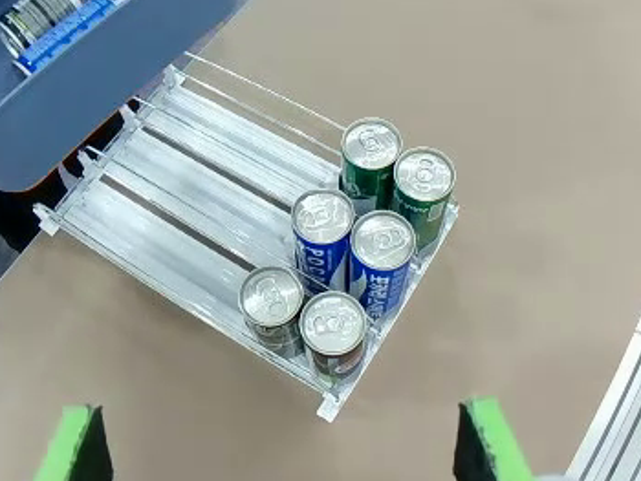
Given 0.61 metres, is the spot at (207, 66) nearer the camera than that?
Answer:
No.
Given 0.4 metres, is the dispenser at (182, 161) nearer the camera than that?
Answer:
No.
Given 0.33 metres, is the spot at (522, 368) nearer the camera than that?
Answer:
No.
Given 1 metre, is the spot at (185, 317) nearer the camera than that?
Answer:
Yes.
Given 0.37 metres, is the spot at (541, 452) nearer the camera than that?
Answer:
No.
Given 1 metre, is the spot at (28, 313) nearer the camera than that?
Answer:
Yes.
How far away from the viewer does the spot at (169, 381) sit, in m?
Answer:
0.619
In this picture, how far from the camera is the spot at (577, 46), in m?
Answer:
0.769
